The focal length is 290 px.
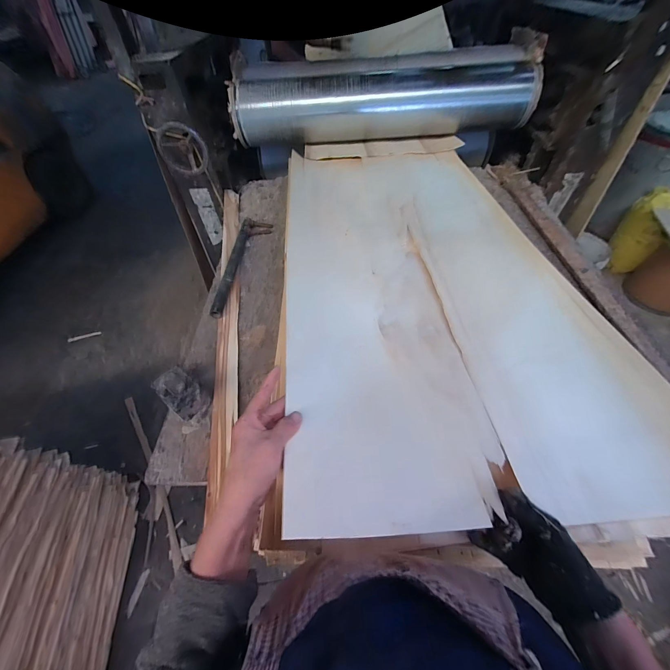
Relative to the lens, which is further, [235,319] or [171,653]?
[235,319]

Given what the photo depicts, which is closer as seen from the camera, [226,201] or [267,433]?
[267,433]

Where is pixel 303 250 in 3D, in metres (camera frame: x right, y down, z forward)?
(-0.071, -0.194, 0.668)

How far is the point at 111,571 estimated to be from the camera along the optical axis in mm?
982

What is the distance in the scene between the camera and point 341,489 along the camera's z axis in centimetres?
33.4

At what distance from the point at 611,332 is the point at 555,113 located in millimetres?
1011

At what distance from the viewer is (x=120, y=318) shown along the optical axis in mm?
1831

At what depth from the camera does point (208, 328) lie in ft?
2.61

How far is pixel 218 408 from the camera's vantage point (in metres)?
0.65

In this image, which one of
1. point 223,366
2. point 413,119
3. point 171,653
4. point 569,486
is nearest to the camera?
point 171,653

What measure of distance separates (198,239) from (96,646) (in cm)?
145.3

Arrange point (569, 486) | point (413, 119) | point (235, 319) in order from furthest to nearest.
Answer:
point (413, 119) > point (235, 319) > point (569, 486)

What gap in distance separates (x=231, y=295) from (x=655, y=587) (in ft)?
5.37

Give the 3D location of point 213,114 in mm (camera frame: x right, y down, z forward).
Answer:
(-458, -828, 1098)

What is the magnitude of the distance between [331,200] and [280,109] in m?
0.48

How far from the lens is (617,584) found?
984 mm

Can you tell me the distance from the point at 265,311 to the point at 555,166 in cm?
117.9

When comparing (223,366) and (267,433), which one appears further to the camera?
(223,366)

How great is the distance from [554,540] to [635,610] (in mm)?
1164

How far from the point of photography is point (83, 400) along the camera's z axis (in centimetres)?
152.4

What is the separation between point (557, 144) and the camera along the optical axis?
1062 millimetres

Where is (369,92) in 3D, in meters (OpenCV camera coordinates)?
(0.122, -0.858, 1.035)

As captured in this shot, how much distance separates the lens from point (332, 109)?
106.5 cm
